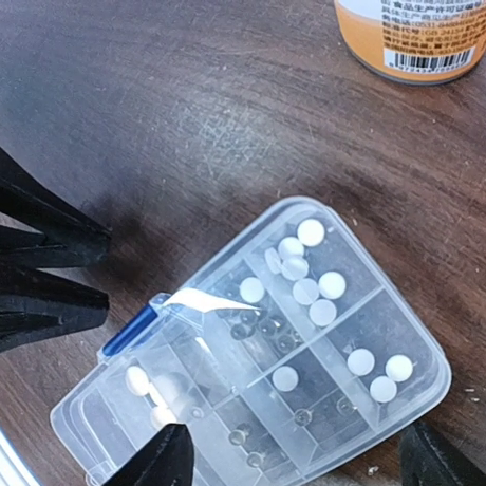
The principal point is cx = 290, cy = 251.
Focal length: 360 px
Q1. Vector, fingertips to the orange-and-white bottle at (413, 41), camera axes x right, y down, z forward, centimeters.
A1. [3.1, -11.0, -1.2]

